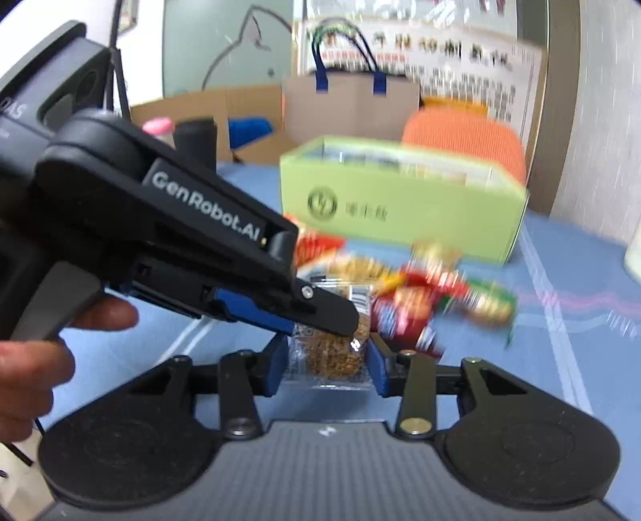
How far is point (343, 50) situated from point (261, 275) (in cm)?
117.8

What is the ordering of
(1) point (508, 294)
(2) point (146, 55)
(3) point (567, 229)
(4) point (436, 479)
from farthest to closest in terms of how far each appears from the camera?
(2) point (146, 55), (3) point (567, 229), (1) point (508, 294), (4) point (436, 479)

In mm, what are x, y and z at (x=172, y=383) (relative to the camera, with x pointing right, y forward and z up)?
(-44, 70, -32)

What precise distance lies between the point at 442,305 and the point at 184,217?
228mm

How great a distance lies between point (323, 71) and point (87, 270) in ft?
3.049

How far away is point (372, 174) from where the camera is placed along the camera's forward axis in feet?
1.011

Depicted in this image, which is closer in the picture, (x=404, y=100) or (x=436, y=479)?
(x=436, y=479)

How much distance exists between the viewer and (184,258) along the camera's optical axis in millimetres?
85

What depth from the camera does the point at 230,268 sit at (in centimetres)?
8.6

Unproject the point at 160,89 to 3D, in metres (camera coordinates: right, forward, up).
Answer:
(-0.975, 1.275, 1.027)

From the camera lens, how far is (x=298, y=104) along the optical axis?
856mm

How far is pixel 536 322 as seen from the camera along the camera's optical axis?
0.793 feet

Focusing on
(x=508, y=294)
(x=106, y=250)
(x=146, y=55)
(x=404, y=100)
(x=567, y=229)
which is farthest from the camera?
(x=146, y=55)

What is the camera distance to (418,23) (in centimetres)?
77.0

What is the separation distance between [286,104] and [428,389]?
989mm

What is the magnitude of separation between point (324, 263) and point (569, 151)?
1.134 metres

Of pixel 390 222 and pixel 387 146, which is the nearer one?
pixel 390 222

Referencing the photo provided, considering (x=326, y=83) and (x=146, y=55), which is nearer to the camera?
(x=326, y=83)

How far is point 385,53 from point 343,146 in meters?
0.770

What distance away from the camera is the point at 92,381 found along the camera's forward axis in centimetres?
17.2

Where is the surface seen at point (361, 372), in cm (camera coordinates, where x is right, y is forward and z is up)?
(1.5, 14.0, -5.1)

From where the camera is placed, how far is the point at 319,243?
30.7cm

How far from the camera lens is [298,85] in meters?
0.826
